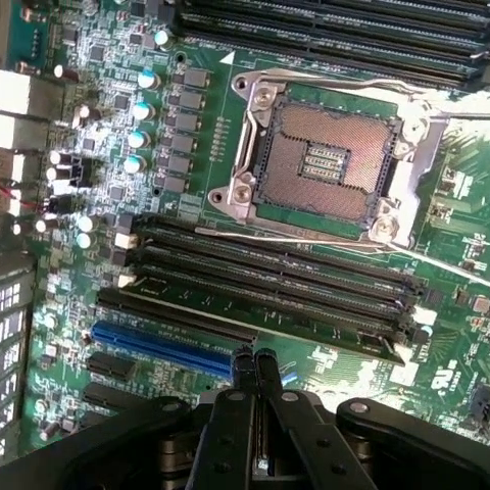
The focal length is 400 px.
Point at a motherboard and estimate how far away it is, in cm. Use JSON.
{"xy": [472, 306], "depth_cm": 19.5}
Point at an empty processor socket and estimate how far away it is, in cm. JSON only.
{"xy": [323, 164], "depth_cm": 19.3}
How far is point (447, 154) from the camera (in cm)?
18.4
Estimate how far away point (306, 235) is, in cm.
20.1
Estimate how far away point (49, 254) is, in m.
0.229
